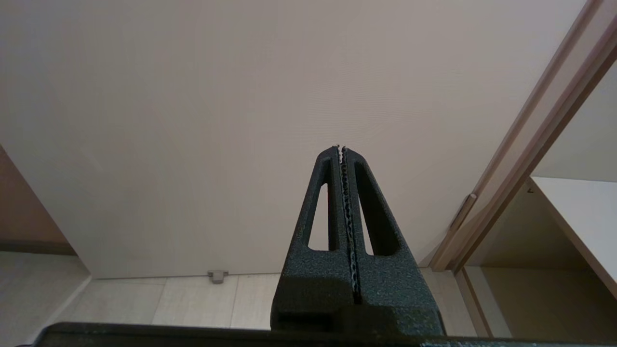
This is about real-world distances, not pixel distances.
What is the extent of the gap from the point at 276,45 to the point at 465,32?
27.5 centimetres

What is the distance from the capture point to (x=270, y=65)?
0.46 meters

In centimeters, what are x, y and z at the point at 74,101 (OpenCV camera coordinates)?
(-36.9, -11.4, 47.7)

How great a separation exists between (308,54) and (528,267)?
84.1cm

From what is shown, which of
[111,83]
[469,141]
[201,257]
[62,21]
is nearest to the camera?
[62,21]

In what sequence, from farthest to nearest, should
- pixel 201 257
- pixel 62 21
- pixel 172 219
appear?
1. pixel 201 257
2. pixel 172 219
3. pixel 62 21

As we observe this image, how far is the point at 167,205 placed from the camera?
25.54 inches

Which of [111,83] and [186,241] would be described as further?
[186,241]

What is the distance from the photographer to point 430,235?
2.628ft

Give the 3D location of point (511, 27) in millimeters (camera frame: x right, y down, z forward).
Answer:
(292, -212, 443)

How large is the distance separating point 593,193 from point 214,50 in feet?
2.37

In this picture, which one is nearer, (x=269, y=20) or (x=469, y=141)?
(x=269, y=20)

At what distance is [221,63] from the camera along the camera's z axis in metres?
0.46

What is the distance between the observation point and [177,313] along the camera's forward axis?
0.79 meters

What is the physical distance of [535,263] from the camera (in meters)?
0.83

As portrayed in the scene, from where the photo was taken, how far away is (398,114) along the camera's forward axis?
53.6 cm

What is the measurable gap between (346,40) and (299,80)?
9.2cm

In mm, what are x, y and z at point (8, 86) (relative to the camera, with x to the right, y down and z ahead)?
(-449, -131, 454)

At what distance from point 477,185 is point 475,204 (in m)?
0.05

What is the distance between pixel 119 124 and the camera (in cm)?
51.1

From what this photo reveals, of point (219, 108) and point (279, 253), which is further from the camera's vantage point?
point (279, 253)

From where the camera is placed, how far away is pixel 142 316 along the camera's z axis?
77.6cm

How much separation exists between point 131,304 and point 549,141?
101.4 centimetres
